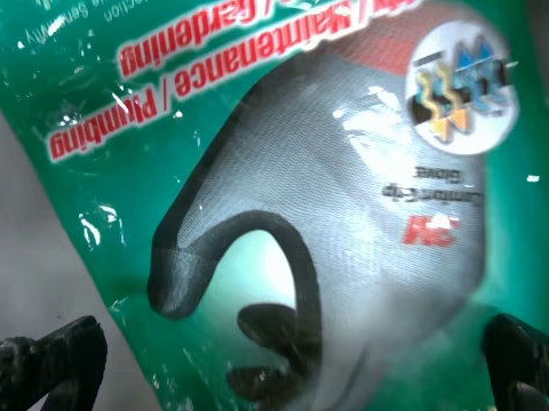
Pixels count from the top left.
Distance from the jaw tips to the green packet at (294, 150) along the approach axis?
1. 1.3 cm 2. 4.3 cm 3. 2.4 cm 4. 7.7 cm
3
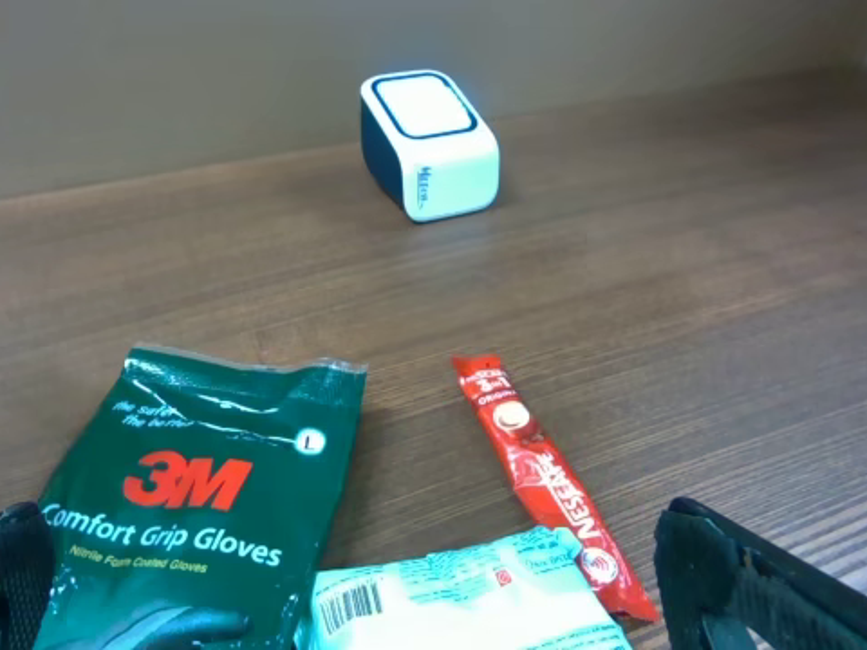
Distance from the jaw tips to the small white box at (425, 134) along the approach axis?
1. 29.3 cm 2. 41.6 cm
2
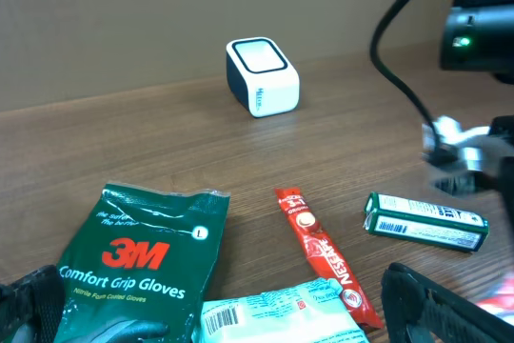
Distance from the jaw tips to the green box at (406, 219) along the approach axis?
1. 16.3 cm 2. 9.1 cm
1
